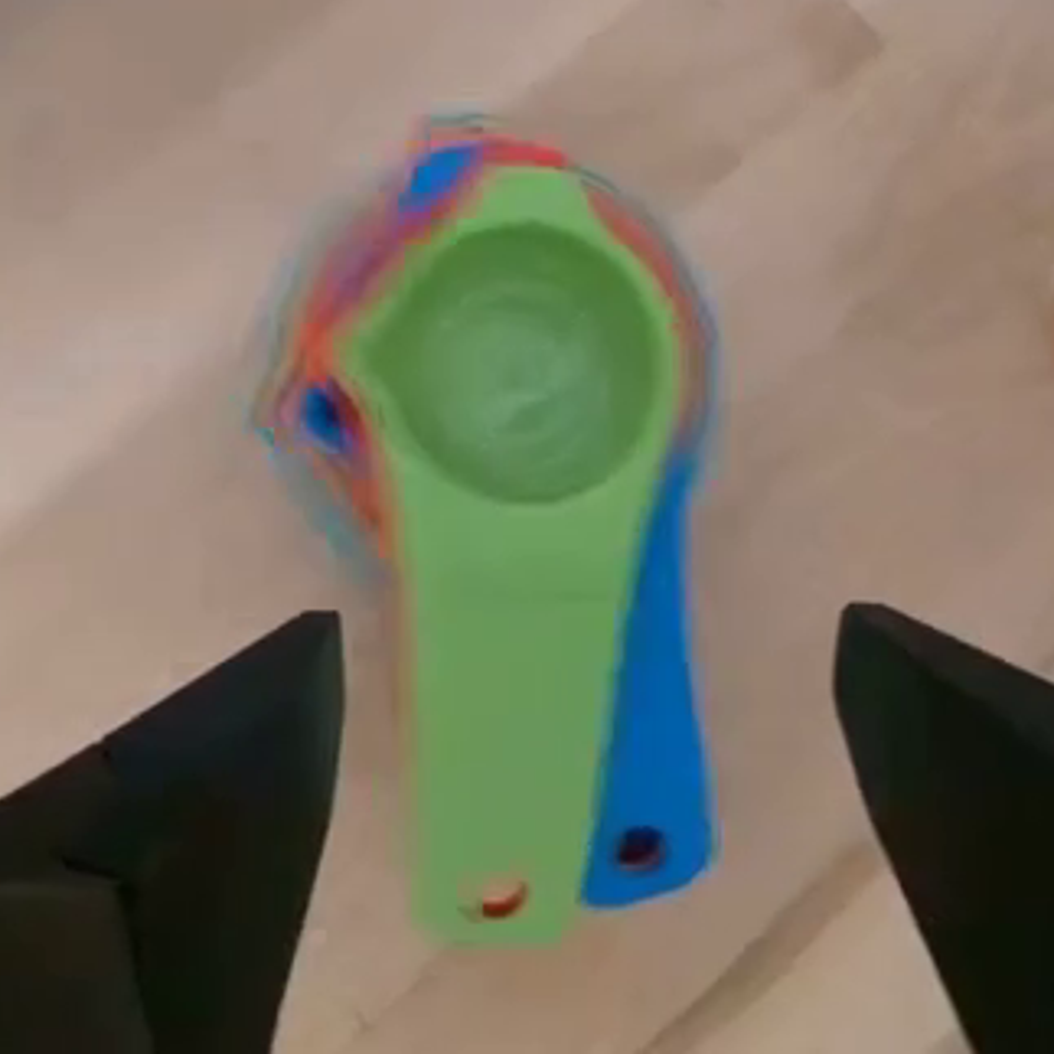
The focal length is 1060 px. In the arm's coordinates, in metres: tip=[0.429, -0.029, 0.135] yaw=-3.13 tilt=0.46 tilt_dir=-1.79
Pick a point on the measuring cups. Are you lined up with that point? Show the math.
Measuring cups: pixel (510, 468)
Going straight down, the gripper lands at: (511, 630)
Error right in the image ≈ 0.001 m
Error up in the image ≈ 0.027 m
Image right, in the arm's axes = (cos(yaw), sin(yaw)) = (cos(-3.13), sin(-3.13)) = (-1.000, -0.012)
Image up, in the arm's axes = (-sin(yaw), cos(yaw)) = (0.012, -1.000)
Move = error right · image right + error up · image up = 0.001 · (-1.000, -0.012) + 0.027 · (0.012, -1.000) = (-0.001, -0.027) m
Goal = tip + move = (0.429, -0.029) + (-0.001, -0.027) = (0.428, -0.056) m
Length of the move = √((-0.001)² + (-0.027)²) = 0.027 m
Lined up (within 0.02 m)? 0.027 ≥ 0.02, so no
